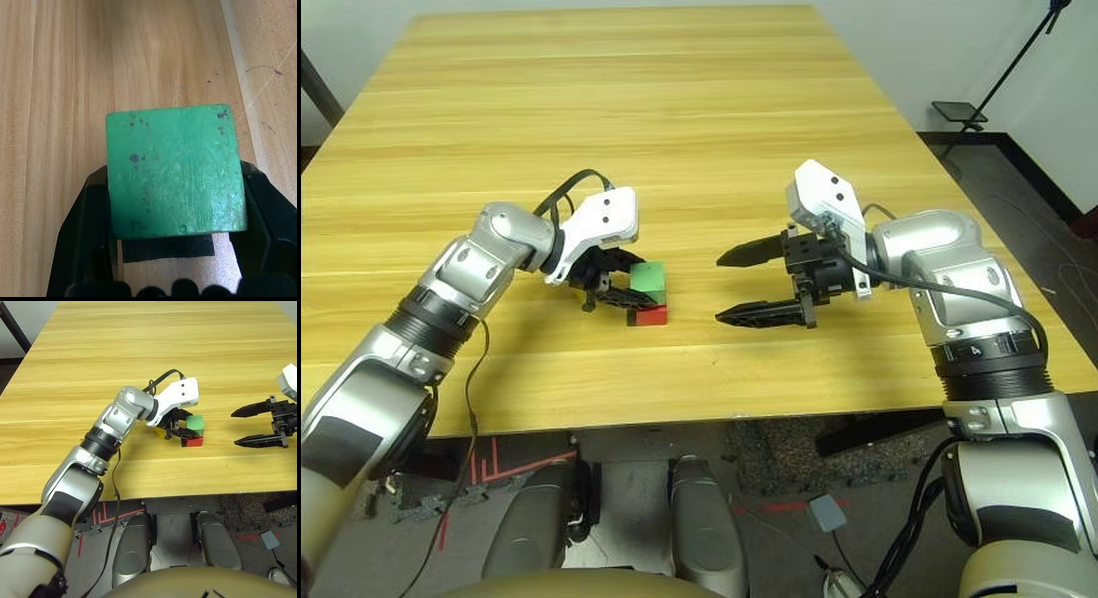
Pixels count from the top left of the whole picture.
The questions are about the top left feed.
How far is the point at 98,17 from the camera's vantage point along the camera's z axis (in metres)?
0.226

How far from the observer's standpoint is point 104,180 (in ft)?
0.364

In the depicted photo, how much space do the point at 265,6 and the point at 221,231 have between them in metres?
0.187

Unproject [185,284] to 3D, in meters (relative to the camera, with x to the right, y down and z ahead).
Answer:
(0.008, 0.028, 0.064)

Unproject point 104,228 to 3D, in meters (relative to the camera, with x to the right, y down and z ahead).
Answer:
(-0.012, 0.023, 0.087)

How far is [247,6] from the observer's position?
0.225 metres

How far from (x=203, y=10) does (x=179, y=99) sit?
7.3cm

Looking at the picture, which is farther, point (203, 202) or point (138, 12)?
point (138, 12)

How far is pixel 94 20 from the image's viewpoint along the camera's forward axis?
0.225 meters

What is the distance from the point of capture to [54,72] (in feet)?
0.688

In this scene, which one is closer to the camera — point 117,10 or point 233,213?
point 233,213

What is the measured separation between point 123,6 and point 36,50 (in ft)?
0.233

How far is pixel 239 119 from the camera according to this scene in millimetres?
194

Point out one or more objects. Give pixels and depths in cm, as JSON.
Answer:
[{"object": "green block", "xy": [176, 171], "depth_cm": 10.3}]

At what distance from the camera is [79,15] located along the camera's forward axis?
0.746ft

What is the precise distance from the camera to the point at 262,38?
0.214 meters
